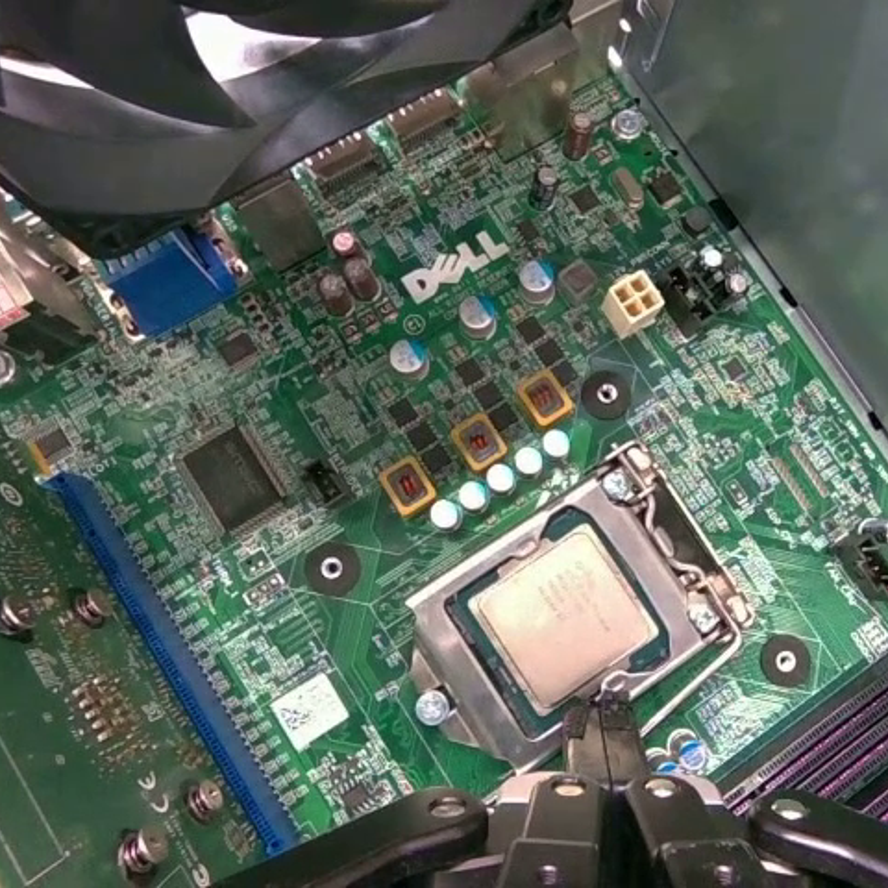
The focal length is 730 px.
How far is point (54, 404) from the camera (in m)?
0.166
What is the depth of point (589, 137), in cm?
18.5
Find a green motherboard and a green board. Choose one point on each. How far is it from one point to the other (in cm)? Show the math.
Green motherboard: pixel (280, 387), depth ≈ 17.2 cm
Green board: pixel (757, 443), depth ≈ 18.1 cm
Offset in the image plane ≈ 11.6 cm
Depth offset = 18.1 - 17.2 = 0.9 cm
Total distance = sqrt(offset in the image plane^2 + depth offset^2) = sqrt(11.6^2 + 0.9^2) = 11.6 cm
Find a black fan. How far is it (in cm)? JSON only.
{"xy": [123, 115], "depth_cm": 10.9}
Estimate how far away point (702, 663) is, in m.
0.170
